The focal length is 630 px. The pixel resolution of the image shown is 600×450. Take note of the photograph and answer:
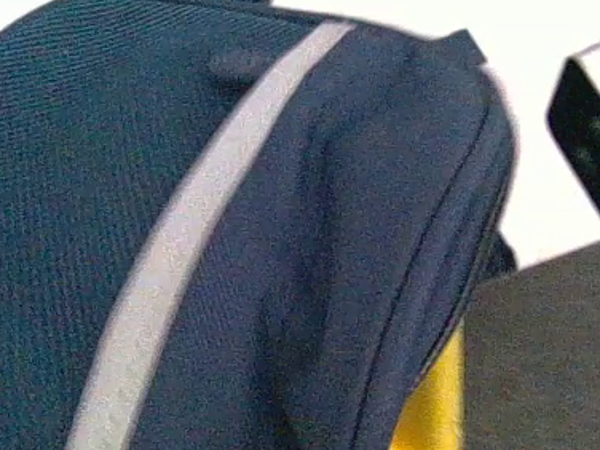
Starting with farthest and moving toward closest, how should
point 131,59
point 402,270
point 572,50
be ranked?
point 572,50 → point 131,59 → point 402,270

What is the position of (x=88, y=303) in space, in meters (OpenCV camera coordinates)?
(-0.046, 0.017, 0.138)

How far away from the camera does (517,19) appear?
0.40 metres

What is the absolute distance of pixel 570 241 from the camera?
0.35 m

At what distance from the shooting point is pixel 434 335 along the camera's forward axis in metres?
0.09

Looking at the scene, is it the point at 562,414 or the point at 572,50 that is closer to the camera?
the point at 562,414

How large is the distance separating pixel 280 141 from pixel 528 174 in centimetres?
25.3

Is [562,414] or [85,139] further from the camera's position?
[85,139]

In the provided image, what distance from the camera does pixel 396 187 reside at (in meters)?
0.10

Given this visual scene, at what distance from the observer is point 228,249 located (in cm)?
13.9

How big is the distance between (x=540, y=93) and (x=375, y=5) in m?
0.11

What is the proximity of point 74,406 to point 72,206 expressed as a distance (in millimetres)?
47

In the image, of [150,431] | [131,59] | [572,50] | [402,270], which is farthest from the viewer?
[572,50]

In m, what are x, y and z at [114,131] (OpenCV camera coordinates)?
(-0.047, -0.023, 0.160)

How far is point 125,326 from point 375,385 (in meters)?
0.07

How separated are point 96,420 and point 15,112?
81 mm

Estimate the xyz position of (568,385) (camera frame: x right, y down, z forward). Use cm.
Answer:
(4.6, 2.7, 10.4)

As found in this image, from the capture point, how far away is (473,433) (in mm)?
110

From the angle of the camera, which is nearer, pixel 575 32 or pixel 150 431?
pixel 150 431

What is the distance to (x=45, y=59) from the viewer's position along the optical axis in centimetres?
16.7

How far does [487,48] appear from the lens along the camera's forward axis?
37.8 centimetres

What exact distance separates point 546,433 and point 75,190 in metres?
0.12

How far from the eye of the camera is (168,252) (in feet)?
0.46
